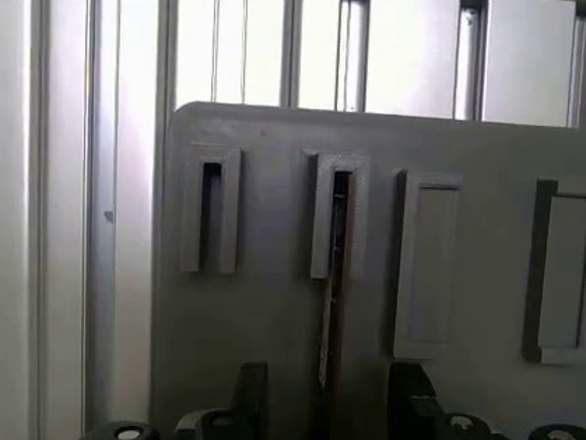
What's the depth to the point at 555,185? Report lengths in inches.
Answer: 6.7in.
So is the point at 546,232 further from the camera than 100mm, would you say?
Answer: Yes.
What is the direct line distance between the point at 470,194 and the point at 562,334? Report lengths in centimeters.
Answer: 5.3cm.
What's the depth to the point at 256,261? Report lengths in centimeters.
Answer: 17.2cm.
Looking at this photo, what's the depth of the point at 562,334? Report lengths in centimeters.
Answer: 17.4cm.
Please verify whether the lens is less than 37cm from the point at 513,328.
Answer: Yes.
